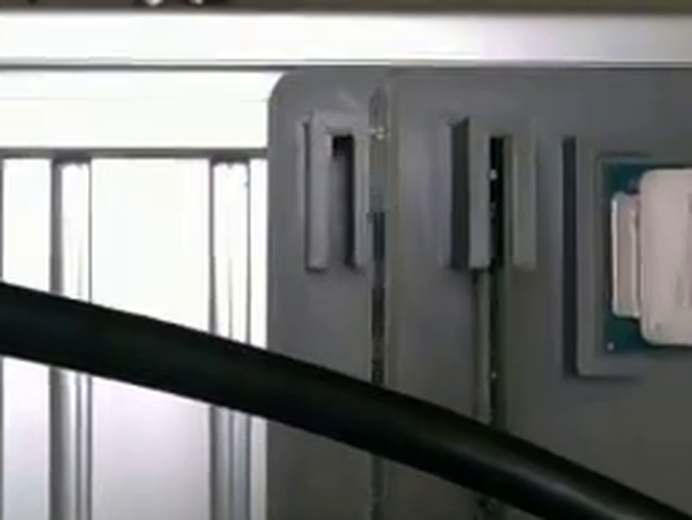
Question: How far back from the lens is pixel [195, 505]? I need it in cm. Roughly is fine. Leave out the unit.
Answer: 27

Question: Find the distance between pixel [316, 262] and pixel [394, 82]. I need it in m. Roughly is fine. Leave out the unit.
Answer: 0.05

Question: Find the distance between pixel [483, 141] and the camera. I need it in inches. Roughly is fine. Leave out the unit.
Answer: 9

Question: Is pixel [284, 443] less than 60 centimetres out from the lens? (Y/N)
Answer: Y

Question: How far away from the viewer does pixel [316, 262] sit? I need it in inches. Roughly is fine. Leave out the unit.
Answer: 9

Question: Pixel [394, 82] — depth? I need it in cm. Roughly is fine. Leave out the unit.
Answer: 26

